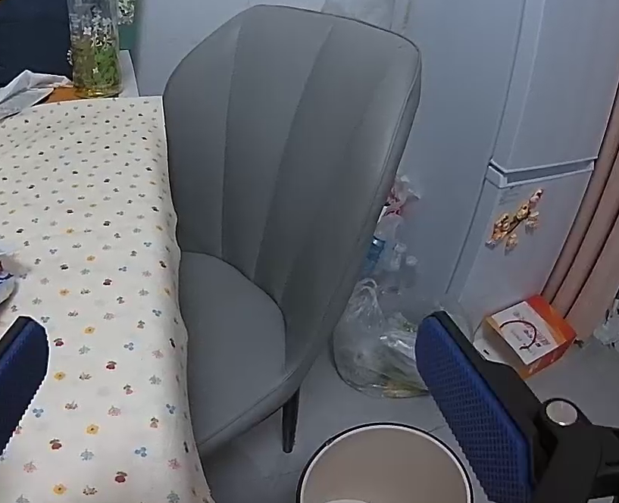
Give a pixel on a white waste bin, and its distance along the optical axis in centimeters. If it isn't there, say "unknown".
x=385, y=498, 74.8 cm
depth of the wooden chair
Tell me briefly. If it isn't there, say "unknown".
unknown
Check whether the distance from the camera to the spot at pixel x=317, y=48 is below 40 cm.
no
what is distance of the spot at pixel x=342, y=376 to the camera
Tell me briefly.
122.4 cm from the camera.
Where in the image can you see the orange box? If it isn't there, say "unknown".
x=529, y=334
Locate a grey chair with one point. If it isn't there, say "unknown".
x=291, y=157
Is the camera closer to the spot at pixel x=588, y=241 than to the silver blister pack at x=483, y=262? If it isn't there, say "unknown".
unknown
